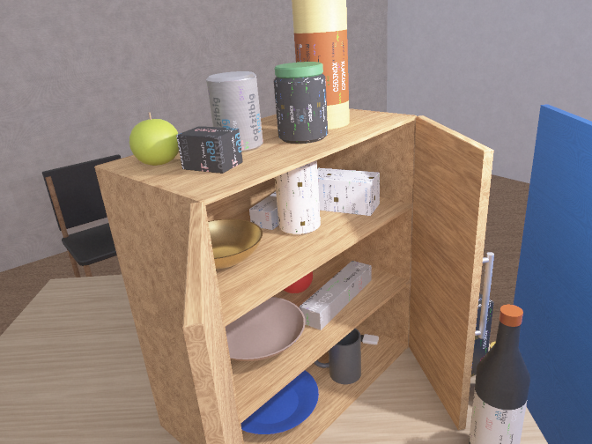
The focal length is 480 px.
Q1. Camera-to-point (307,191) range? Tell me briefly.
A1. Close to 32 inches.

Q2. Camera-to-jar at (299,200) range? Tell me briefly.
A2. Close to 32 inches.

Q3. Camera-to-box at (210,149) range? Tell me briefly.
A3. Close to 25 inches.

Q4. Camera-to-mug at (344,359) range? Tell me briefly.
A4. Close to 38 inches.

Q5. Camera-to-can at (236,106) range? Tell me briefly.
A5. Close to 27 inches.

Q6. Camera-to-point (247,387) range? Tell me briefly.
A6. Close to 30 inches.

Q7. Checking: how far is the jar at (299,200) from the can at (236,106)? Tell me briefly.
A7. I'd say 8 inches.

